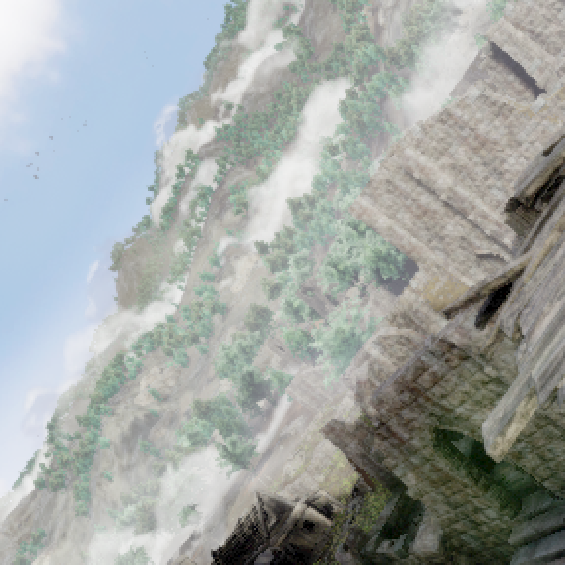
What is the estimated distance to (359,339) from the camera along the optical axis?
73.6 m

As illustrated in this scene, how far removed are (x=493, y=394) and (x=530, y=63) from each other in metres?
28.7

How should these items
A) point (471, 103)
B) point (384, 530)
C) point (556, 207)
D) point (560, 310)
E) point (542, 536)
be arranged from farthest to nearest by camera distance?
point (471, 103)
point (384, 530)
point (542, 536)
point (556, 207)
point (560, 310)

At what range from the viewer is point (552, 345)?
488 centimetres

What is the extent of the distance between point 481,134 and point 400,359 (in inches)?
513

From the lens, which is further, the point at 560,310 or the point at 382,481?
the point at 382,481

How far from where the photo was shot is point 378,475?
30.5 meters

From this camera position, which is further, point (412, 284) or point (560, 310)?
point (412, 284)

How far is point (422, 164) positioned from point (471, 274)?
798cm

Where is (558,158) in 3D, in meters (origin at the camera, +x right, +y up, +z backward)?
(3.35, 1.50, -7.96)

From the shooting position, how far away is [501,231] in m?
37.1

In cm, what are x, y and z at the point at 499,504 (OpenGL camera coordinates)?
(702, -726, -2070)

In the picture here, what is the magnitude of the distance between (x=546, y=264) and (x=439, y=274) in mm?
34676

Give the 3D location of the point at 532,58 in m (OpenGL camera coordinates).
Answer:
(15.12, 13.56, -39.68)

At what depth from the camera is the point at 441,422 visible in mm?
19953

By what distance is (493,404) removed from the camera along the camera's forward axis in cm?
1849

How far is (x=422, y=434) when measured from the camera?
20691mm

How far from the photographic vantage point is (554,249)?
6428mm

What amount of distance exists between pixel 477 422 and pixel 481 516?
4.40 meters

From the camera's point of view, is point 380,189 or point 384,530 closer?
point 384,530

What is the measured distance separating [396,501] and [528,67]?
2720cm

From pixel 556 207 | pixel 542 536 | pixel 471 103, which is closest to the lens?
pixel 556 207

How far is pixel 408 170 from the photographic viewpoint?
38.2 meters
